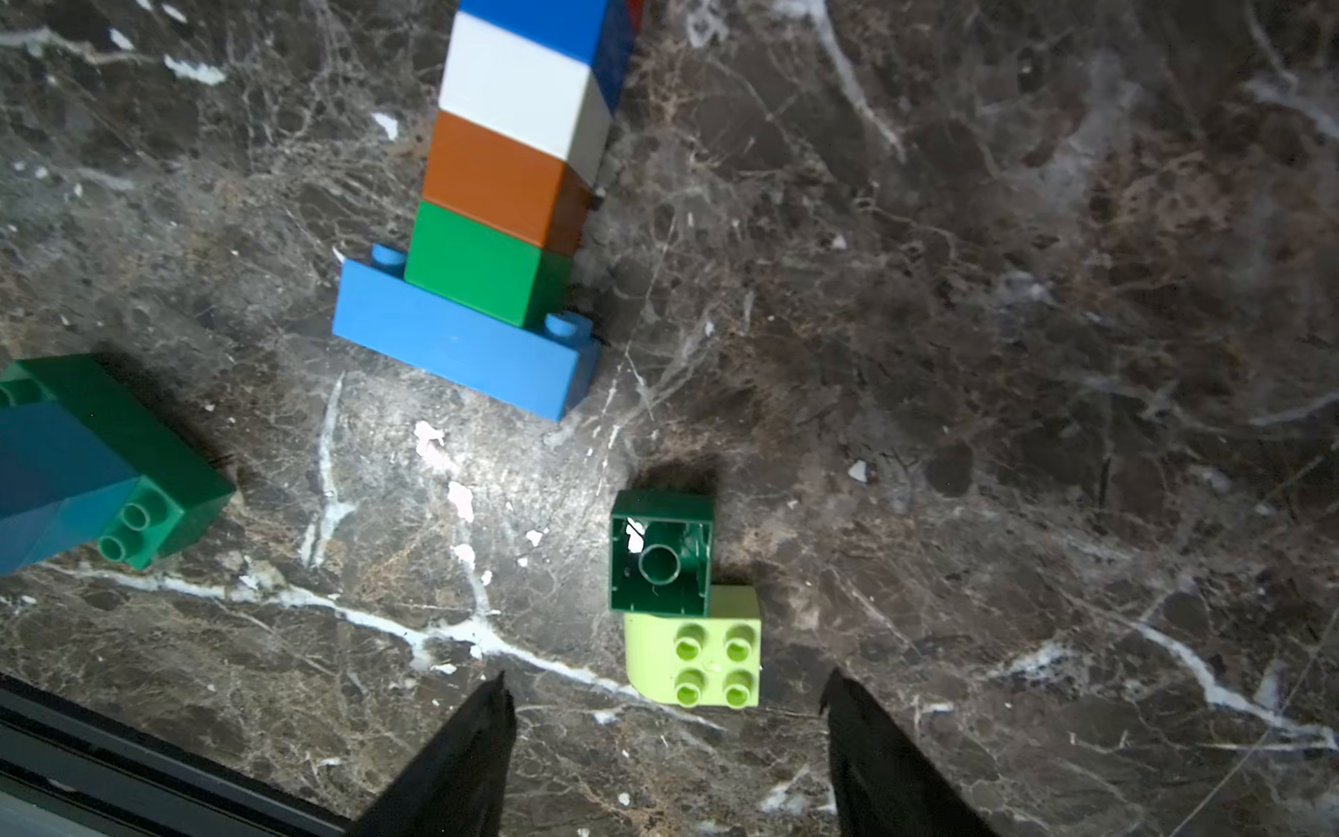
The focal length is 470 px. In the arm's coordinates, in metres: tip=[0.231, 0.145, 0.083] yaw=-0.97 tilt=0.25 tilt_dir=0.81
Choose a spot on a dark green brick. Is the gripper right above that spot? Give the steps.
Dark green brick: pixel (660, 556)
Going straight down, the gripper lands at: (675, 562)
Error right in the image ≈ -0.005 m
Error up in the image ≈ 0.000 m
Image right, in the arm's axes = (cos(yaw), sin(yaw)) = (cos(-0.97), sin(-0.97)) = (0.565, -0.825)
Image up, in the arm's axes = (-sin(yaw), cos(yaw)) = (0.825, 0.565)
Move = error right · image right + error up · image up = -0.005 · (0.565, -0.825) + 0.000 · (0.825, 0.565) = (-0.003, 0.004) m
New position = tip + move = (0.231, 0.145) + (-0.003, 0.004) = (0.228, 0.149) m
Distance to move = √((-0.003)² + 0.004²) = 0.005 m
Lined up (within 0.02 m)? 0.005 < 0.02, so yes
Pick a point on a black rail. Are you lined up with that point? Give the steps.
Black rail: pixel (109, 730)
Going straight down, the gripper lands at: (675, 562)
Error right in the image ≈ -0.247 m
Error up in the image ≈ -0.094 m
Image right, in the arm's axes = (cos(yaw), sin(yaw)) = (cos(-0.97), sin(-0.97)) = (0.565, -0.825)
Image up, in the arm's axes = (-sin(yaw), cos(yaw)) = (0.825, 0.565)
Move = error right · image right + error up · image up = -0.247 · (0.565, -0.825) + (-0.094) · (0.825, 0.565) = (-0.217, 0.151) m
New position = tip + move = (0.231, 0.145) + (-0.217, 0.151) = (0.014, 0.296) m
Distance to move = √((-0.217)² + 0.151²) = 0.264 m
Lined up (within 0.02 m)? 0.264 ≥ 0.02, so no
